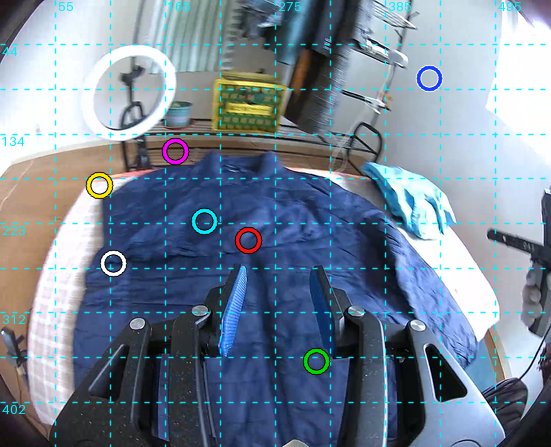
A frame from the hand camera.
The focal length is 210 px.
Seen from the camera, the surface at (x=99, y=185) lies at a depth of 17.2 in.
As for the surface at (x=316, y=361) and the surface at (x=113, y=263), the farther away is the surface at (x=113, y=263).
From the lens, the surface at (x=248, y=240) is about 14.3 in away.
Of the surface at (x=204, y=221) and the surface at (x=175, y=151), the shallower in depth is the surface at (x=204, y=221).
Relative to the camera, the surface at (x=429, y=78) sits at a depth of 37.6 in.
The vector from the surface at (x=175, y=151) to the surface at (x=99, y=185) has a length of 30.7 in.
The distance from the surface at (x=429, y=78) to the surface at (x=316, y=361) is 67.9 in.
